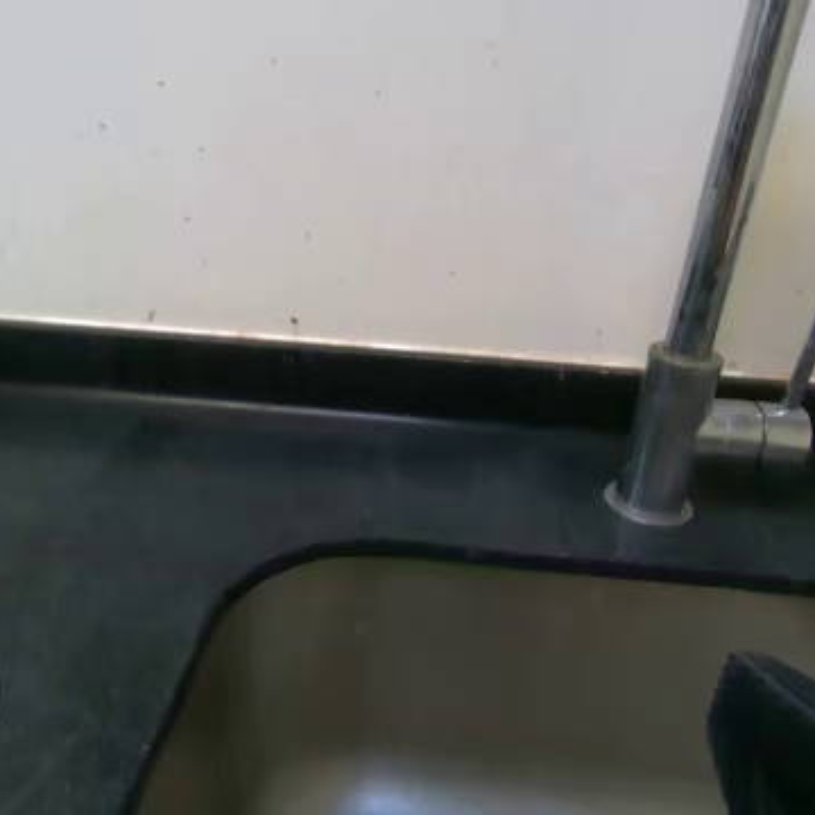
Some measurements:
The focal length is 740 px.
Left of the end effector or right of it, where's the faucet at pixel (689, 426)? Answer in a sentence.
Relative to the end effector, the faucet at pixel (689, 426) falls on the right.
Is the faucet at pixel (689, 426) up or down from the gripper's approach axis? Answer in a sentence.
To aim directly at the faucet at pixel (689, 426), the end effector must shift, in its own frame, down.
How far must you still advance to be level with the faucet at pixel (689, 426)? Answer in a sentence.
To be level with the faucet at pixel (689, 426), the gripper must still advance 26 cm.
